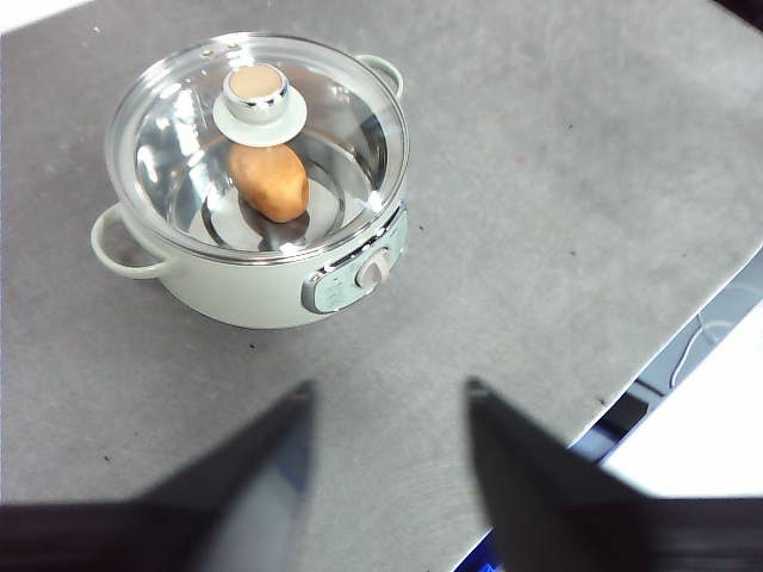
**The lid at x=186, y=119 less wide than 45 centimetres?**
yes

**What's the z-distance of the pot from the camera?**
roughly 39.3 centimetres

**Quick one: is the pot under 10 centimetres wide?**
no

